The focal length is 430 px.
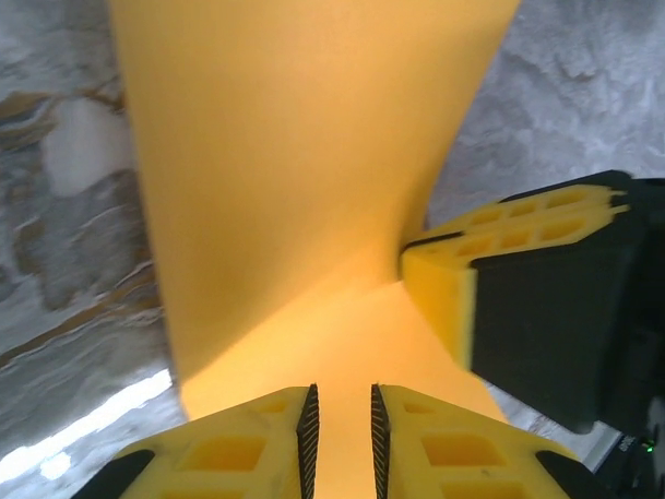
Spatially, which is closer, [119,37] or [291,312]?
[119,37]

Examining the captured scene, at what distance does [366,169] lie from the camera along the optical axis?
5.23 inches

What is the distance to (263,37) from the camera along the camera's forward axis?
0.104 m

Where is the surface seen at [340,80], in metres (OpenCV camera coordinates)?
(0.002, -0.048, 0.121)

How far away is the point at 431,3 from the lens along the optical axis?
138 millimetres

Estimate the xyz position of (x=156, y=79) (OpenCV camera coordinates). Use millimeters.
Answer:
(-38, -37, 92)

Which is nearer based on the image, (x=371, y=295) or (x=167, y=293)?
(x=167, y=293)

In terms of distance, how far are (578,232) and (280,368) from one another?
88 mm

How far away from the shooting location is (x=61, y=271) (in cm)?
8.8

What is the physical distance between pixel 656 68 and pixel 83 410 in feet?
1.102

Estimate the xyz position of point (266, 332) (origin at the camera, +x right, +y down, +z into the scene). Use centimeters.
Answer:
(-1.9, 2.4, 12.2)

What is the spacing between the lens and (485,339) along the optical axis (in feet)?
0.381

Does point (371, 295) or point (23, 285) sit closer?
point (23, 285)

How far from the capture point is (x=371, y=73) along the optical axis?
12.8 centimetres

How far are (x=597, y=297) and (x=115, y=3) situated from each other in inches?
4.73

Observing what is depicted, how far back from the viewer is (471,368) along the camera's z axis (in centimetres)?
12.3

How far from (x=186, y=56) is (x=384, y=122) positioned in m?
0.063

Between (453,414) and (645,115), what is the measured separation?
0.279 metres

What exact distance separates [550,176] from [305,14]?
0.148 metres

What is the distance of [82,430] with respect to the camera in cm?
9.7

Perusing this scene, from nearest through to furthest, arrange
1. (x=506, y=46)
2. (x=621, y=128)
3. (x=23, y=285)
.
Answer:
1. (x=23, y=285)
2. (x=506, y=46)
3. (x=621, y=128)

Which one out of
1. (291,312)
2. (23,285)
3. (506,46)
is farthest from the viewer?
(506,46)

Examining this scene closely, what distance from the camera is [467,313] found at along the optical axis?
0.116 meters
